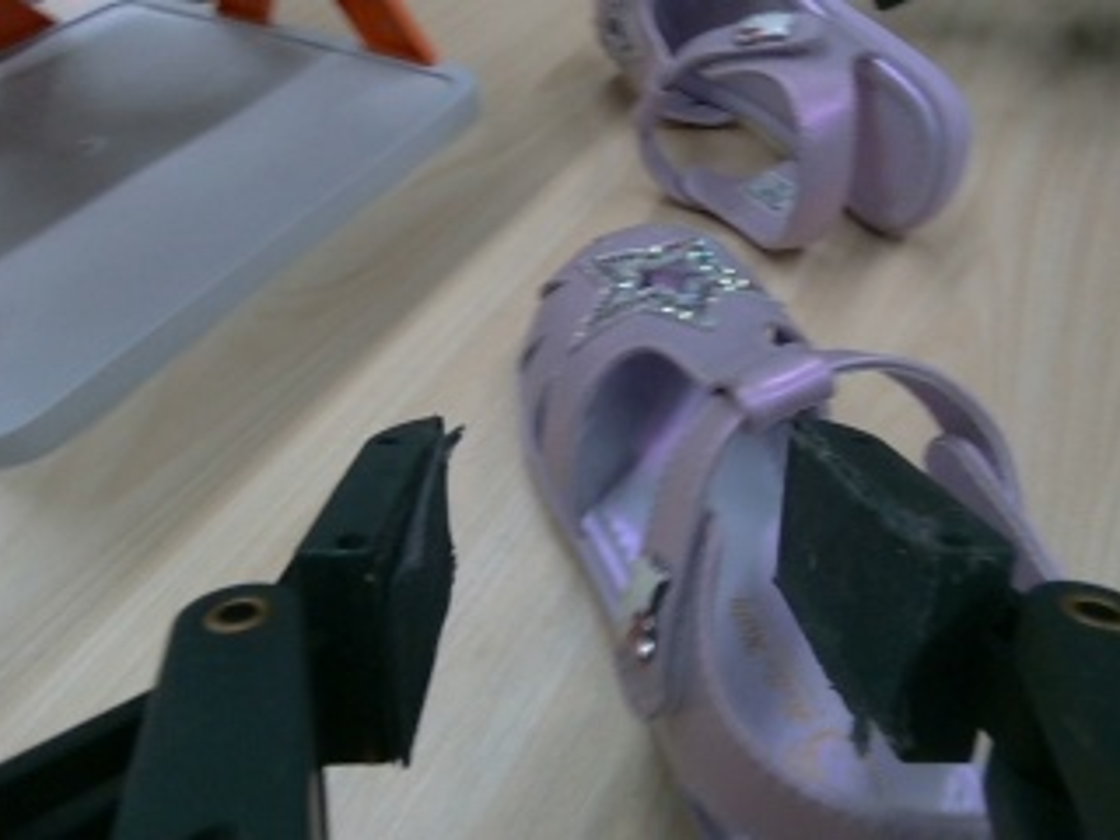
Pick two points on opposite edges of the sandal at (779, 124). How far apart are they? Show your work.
True size: about 10.1 cm
Endpoints: (638, 124), (967, 124)
Size in the image = 967 - 638 = 329 px
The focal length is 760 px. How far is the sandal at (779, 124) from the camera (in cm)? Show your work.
Depth = focal length * true size / size in the image = 760 * 10.1 / 329 = 23.3 cm
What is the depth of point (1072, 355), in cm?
21.7
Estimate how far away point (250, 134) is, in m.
0.309
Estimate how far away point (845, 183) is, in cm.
21.9
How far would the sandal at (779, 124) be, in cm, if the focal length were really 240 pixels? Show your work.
Depth = focal length * true size / size in the image = 240 * 10.1 / 329 = 7.4 cm
